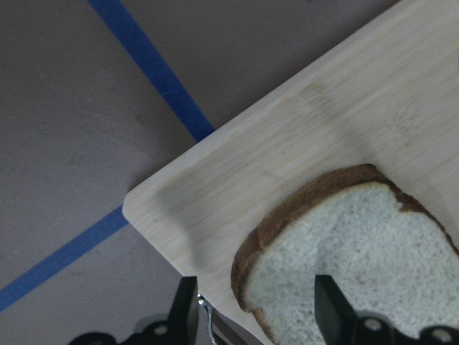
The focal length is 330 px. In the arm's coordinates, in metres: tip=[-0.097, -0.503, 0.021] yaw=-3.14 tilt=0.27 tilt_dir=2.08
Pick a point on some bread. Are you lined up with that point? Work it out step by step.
Bread: pixel (349, 226)
Spot straight below the gripper: (255, 292)
Gap right in the picture ≈ 0.042 m
Gap up in the picture ≈ 0.033 m
Picture right, in the arm's axes = (cos(yaw), sin(yaw)) = (cos(-3.14), sin(-3.14)) = (-1.000, -0.002)
Picture up, in the arm's axes = (-sin(yaw), cos(yaw)) = (0.002, -1.000)
Move = gap right × picture right + gap up × picture up = 0.042 × (-1.000, -0.002) + 0.033 × (0.002, -1.000) = (-0.042, -0.033) m
New position = tip + move = (-0.097, -0.503) + (-0.042, -0.033) = (-0.139, -0.536) m
Length of the move = √((-0.042)² + (-0.033)²) = 0.053 m
Lined up (within 0.02 m)? 0.053 ≥ 0.02, so no
